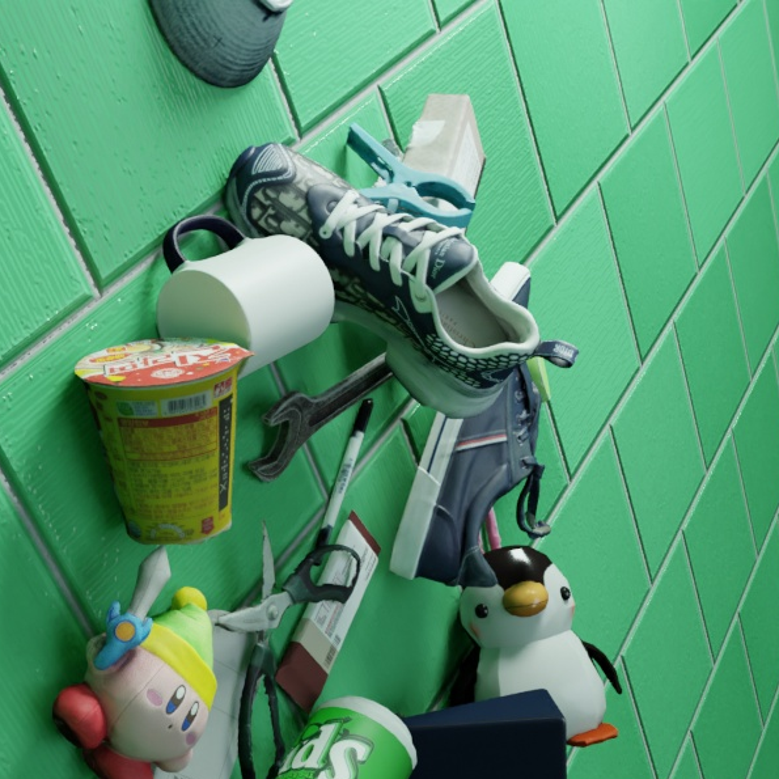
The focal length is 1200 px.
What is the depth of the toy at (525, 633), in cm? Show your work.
Edges: (484, 552), (614, 737)
Actual size across the view: about 21.0 cm
Size in pixels = sqrt((614 - 484)^2 + (737 - 552)^2) = 226 px
Distance = focal length * actual size / size in pixels = 1200 * 21.0 / 226 = 111.5 cm
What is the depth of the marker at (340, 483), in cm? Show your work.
Edges: (369, 398), (320, 548)
Actual size across the view: about 12.6 cm
Size in pixels = sqrt((369 - 320)^2 + (548 - 398)^2) = 158 px
Distance = focal length * actual size / size in pixels = 1200 * 12.6 / 158 = 95.7 cm
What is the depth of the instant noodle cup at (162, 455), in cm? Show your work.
Edges: (162, 340), (162, 545)
Actual size across the view: about 12.8 cm
Size in pixels = 545 - 340 = 205 px
Distance = focal length * actual size / size in pixels = 1200 * 12.8 / 205 = 74.9 cm
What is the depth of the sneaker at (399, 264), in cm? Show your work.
Edges: (241, 152), (511, 373)
Actual size across the view: about 24.8 cm
Size in pixels = sqrt((511 - 241)^2 + (373 - 152)^2) = 349 px
Distance = focal length * actual size / size in pixels = 1200 * 24.8 / 349 = 85.3 cm
